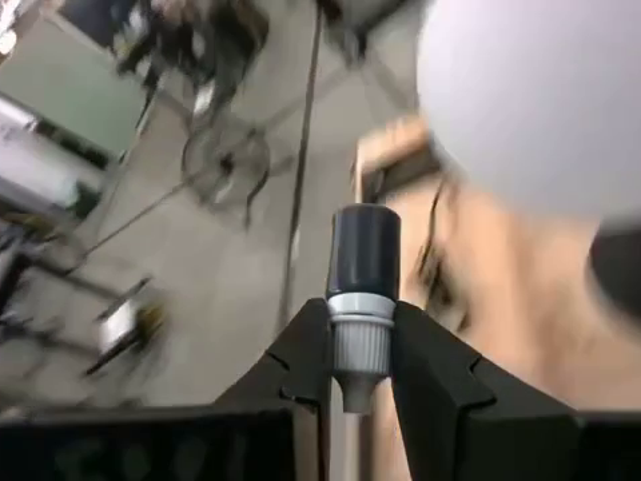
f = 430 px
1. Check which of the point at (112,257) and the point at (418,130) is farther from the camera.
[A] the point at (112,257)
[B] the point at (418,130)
A
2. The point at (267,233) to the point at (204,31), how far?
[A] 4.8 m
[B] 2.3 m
B
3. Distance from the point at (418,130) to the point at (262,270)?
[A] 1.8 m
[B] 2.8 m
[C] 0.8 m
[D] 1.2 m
A
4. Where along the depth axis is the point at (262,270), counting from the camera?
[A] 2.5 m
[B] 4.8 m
A
